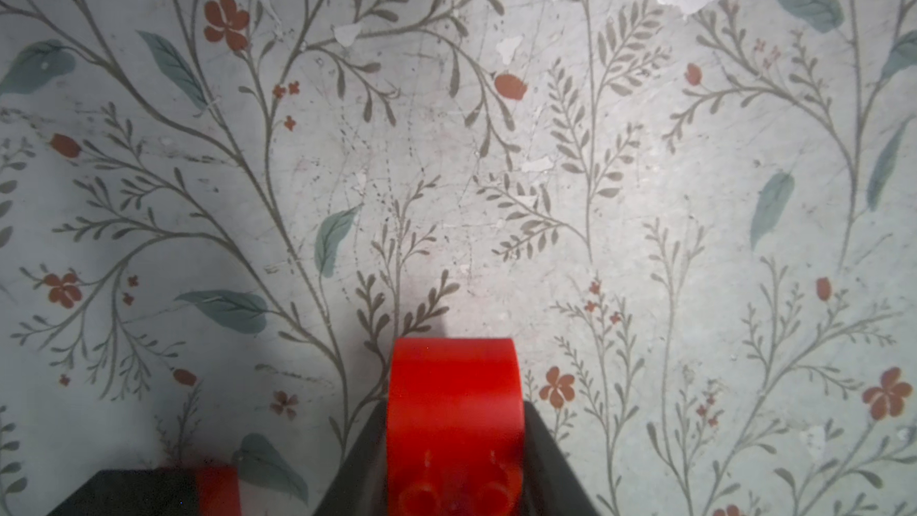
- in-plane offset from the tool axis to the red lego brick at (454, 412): 0 millimeters to the right and 16 millimeters up.
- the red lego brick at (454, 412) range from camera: 79 millimeters.
